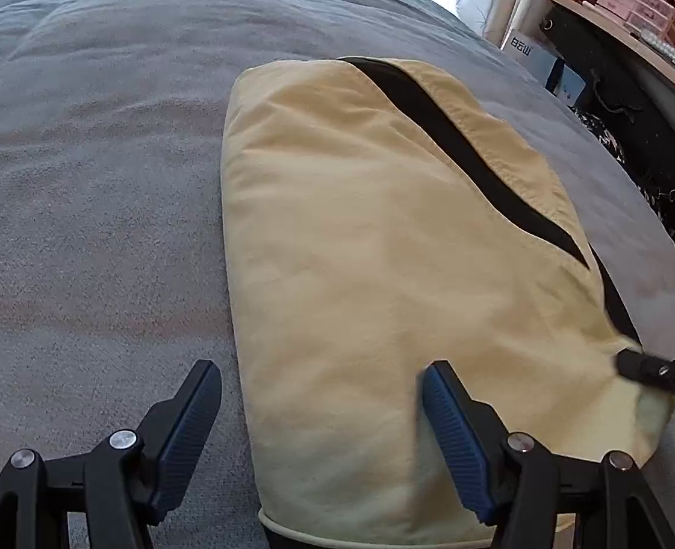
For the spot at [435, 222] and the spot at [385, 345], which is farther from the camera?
My answer is the spot at [435, 222].

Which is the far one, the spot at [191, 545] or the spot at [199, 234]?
The spot at [199, 234] sits farther back.

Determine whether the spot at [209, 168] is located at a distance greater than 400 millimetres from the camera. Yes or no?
No

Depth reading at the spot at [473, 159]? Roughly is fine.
233 millimetres.

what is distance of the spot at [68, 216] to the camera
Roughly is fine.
The camera is 163 millimetres from the spot at [68, 216].

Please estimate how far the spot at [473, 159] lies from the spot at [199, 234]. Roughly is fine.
About 182 millimetres, straight-line.

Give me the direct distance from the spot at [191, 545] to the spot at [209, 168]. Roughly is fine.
Straight line: 201 millimetres.

